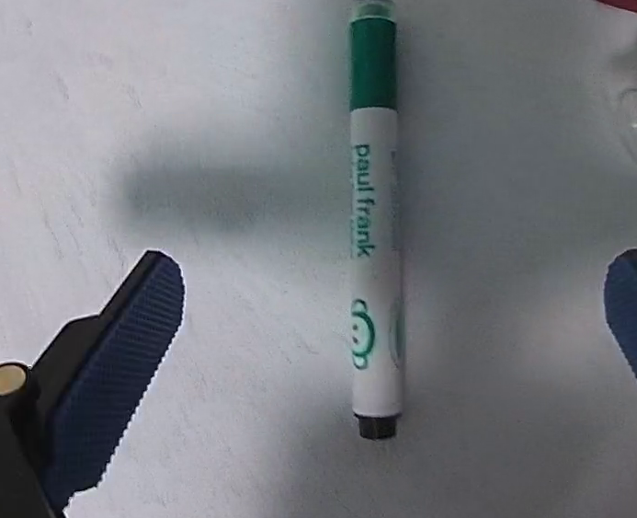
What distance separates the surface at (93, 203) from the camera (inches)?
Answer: 6.2
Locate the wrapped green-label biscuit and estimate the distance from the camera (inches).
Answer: not in the image
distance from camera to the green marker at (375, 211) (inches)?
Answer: 5.5
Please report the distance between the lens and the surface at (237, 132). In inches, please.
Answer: 5.9
